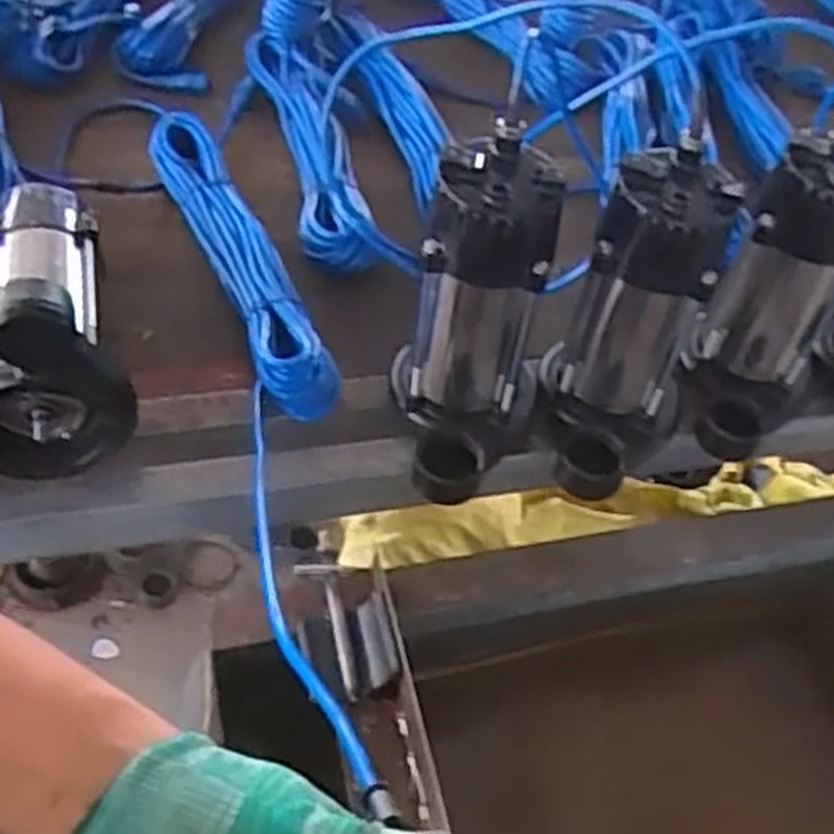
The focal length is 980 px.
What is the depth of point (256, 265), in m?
0.839
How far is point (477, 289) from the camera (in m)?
0.668
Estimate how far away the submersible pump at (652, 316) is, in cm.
72.2
